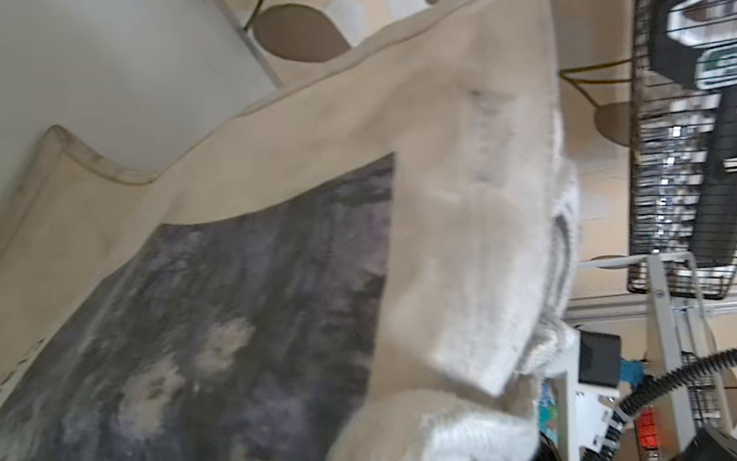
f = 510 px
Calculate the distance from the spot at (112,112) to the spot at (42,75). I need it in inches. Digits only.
1.9
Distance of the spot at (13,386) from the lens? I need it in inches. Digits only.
8.5
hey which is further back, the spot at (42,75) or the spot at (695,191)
spot at (695,191)
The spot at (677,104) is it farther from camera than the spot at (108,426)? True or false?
true
